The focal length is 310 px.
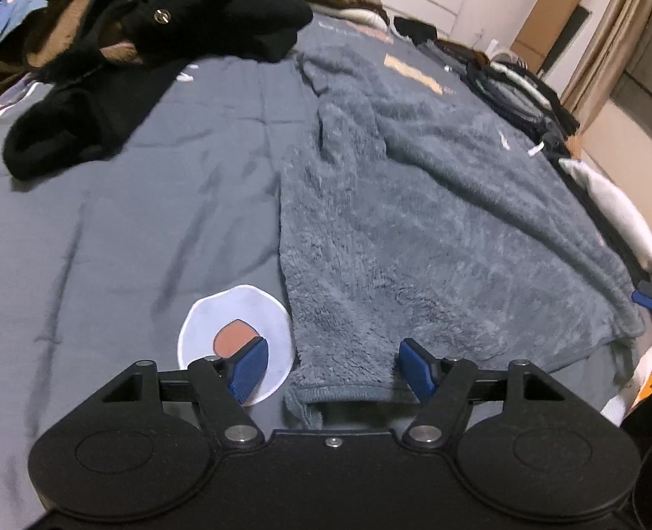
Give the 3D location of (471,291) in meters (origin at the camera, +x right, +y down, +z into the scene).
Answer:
(0.115, 0.021, 0.229)

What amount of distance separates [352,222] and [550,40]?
228.2 centimetres

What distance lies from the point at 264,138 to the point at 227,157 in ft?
0.180

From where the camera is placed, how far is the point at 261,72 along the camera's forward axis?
409 millimetres

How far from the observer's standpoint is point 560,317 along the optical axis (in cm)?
24.6

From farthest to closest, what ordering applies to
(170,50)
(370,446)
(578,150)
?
(578,150) > (170,50) > (370,446)

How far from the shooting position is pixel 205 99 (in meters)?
0.308

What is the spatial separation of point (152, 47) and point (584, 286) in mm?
669

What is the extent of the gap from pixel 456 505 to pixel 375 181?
0.268m

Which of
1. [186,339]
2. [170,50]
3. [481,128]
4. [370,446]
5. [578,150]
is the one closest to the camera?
[370,446]

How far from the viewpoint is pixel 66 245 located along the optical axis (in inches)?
6.19

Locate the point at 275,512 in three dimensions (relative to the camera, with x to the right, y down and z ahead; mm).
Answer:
(-9, 42, 41)

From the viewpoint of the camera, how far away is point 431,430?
6.1 centimetres

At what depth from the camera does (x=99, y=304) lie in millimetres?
148

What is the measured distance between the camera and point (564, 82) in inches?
50.95

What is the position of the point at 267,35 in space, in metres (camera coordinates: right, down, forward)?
(-0.101, -0.386, 0.419)

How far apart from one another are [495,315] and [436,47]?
1.409 meters

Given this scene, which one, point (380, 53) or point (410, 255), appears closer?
point (410, 255)

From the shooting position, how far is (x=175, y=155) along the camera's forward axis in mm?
238

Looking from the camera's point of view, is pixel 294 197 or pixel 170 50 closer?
pixel 294 197

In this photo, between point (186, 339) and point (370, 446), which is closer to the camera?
point (370, 446)

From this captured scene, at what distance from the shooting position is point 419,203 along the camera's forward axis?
27.9 centimetres

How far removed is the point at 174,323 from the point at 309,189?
0.466ft
